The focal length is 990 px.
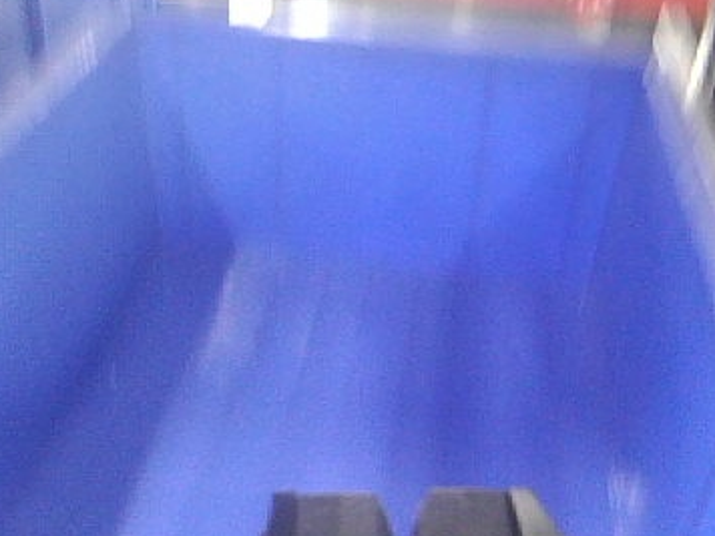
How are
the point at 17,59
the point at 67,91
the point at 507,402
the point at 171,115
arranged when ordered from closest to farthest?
the point at 67,91 → the point at 507,402 → the point at 171,115 → the point at 17,59

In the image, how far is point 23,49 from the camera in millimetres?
786

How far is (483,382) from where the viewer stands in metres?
0.620

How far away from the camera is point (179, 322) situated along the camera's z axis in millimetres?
659

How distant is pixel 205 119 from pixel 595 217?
0.901ft

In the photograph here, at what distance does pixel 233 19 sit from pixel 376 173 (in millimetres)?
138

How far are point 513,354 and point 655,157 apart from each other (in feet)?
0.532

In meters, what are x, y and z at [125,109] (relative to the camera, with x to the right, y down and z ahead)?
(-0.145, -0.099, 0.636)

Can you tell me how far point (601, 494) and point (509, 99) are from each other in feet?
0.875

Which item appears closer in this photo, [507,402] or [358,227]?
[507,402]

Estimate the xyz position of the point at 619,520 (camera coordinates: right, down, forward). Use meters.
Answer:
(0.138, 0.133, 0.515)

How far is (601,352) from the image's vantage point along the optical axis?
0.630m

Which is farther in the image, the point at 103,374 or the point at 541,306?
the point at 541,306

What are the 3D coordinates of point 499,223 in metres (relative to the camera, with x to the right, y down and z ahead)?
(0.099, -0.031, 0.695)

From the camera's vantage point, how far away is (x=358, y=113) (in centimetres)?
67.1

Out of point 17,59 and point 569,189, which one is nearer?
point 569,189

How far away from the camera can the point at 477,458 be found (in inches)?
22.03

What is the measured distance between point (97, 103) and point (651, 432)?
0.363m

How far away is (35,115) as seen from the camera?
527mm

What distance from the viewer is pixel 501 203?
689mm

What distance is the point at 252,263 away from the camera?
72.2 centimetres

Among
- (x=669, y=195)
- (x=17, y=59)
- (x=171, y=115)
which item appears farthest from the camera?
(x=17, y=59)

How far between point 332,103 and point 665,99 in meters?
0.216
